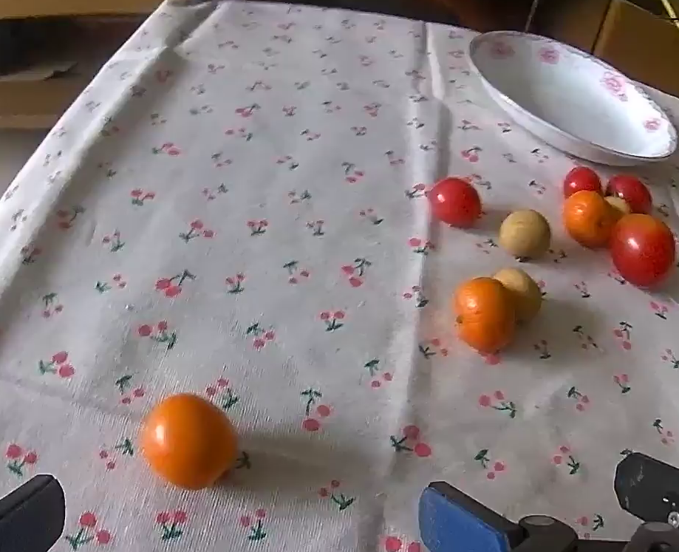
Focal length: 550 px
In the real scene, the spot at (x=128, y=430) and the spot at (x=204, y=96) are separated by 24.9 centimetres, point to point.
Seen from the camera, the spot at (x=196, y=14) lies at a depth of 45.5 centimetres.
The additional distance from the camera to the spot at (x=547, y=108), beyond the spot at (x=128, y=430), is 21.9 centimetres.
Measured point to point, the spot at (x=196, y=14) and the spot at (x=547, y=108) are 31.2 centimetres apart.
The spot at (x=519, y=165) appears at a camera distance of 35.9 centimetres.
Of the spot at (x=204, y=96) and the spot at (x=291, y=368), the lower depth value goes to the spot at (x=291, y=368).
